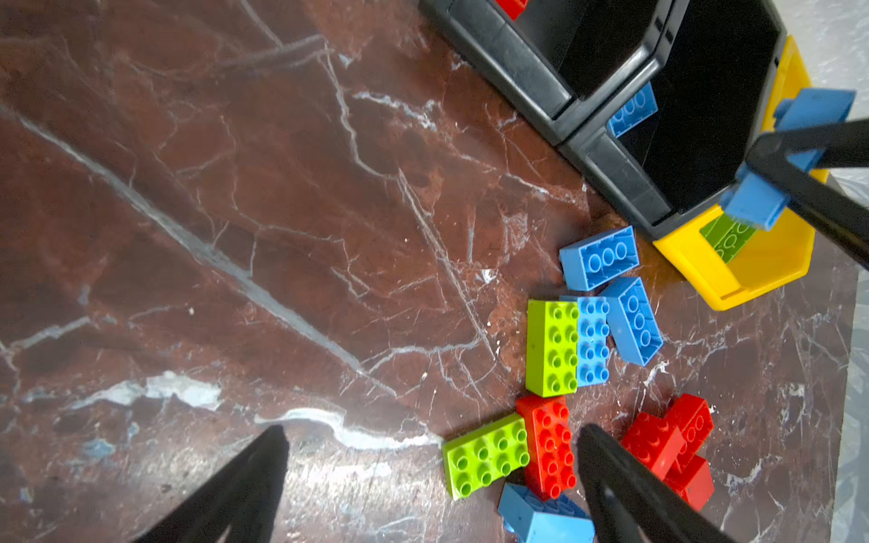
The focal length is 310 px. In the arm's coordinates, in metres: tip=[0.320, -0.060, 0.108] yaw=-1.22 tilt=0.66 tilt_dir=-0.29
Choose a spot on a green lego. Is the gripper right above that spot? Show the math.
Green lego: pixel (725, 234)
Where the gripper would land: (364, 367)
Gap right in the image ~ 0.328 m
Gap up in the image ~ 0.090 m
Image right, in the arm's axes = (cos(yaw), sin(yaw)) = (cos(-1.22), sin(-1.22)) = (0.344, -0.939)
Image up, in the arm's axes = (-sin(yaw), cos(yaw)) = (0.939, 0.344)
Move = gap right * image right + gap up * image up = 0.328 * (0.344, -0.939) + 0.090 * (0.939, 0.344) = (0.197, -0.277) m
Target = tip + move = (0.320, -0.060) + (0.197, -0.277) = (0.517, -0.337) m
Distance to move = sqrt(0.197**2 + (-0.277)**2) = 0.340 m
Lined up (within 0.02 m)? 0.340 >= 0.02, so no
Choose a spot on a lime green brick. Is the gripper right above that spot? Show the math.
Lime green brick: pixel (481, 457)
Where the gripper would land: (364, 367)
Gap right in the image ~ 0.076 m
Gap up in the image ~ -0.061 m
Image right, in the arm's axes = (cos(yaw), sin(yaw)) = (cos(-1.22), sin(-1.22)) = (0.344, -0.939)
Image up, in the arm's axes = (-sin(yaw), cos(yaw)) = (0.939, 0.344)
Move = gap right * image right + gap up * image up = 0.076 * (0.344, -0.939) + (-0.061) * (0.939, 0.344) = (-0.031, -0.092) m
Target = tip + move = (0.320, -0.060) + (-0.031, -0.092) = (0.289, -0.152) m
Distance to move = sqrt((-0.031)**2 + (-0.092)**2) = 0.097 m
Lined up (within 0.02 m)? 0.097 >= 0.02, so no
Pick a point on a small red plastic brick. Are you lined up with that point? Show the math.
Small red plastic brick: pixel (550, 476)
Where the gripper would land: (364, 367)
Gap right in the image ~ 0.131 m
Gap up in the image ~ -0.083 m
Image right, in the arm's axes = (cos(yaw), sin(yaw)) = (cos(-1.22), sin(-1.22)) = (0.344, -0.939)
Image up, in the arm's axes = (-sin(yaw), cos(yaw)) = (0.939, 0.344)
Move = gap right * image right + gap up * image up = 0.131 * (0.344, -0.939) + (-0.083) * (0.939, 0.344) = (-0.033, -0.152) m
Target = tip + move = (0.320, -0.060) + (-0.033, -0.152) = (0.287, -0.212) m
Distance to move = sqrt((-0.033)**2 + (-0.152)**2) = 0.156 m
Lined up (within 0.02 m)? 0.156 >= 0.02, so no
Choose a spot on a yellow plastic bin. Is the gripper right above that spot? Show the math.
Yellow plastic bin: pixel (774, 259)
Where the gripper would land: (364, 367)
Gap right in the image ~ 0.355 m
Gap up in the image ~ 0.068 m
Image right, in the arm's axes = (cos(yaw), sin(yaw)) = (cos(-1.22), sin(-1.22)) = (0.344, -0.939)
Image up, in the arm's axes = (-sin(yaw), cos(yaw)) = (0.939, 0.344)
Move = gap right * image right + gap up * image up = 0.355 * (0.344, -0.939) + 0.068 * (0.939, 0.344) = (0.186, -0.310) m
Target = tip + move = (0.320, -0.060) + (0.186, -0.310) = (0.506, -0.370) m
Distance to move = sqrt(0.186**2 + (-0.310)**2) = 0.362 m
Lined up (within 0.02 m)? 0.362 >= 0.02, so no
